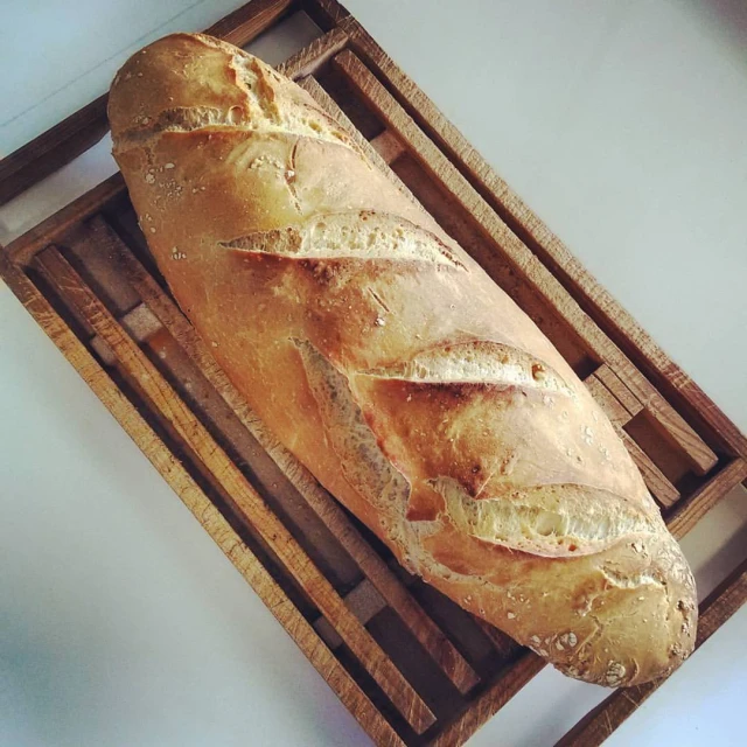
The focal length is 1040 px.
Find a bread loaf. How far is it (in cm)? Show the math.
Location: (398, 365)
Edges: (127, 62), (669, 669)
Apparent span = sqrt((669 - 127)**2 + (669 - 62)**2) = 814 px
Actual span ~ 35.0 cm
Depth = focal length * actual span / apparent span = 1040 * 35.0 / 814 = 44.7 cm
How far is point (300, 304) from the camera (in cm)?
44.5
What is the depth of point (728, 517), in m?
0.529
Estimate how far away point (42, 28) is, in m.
0.562
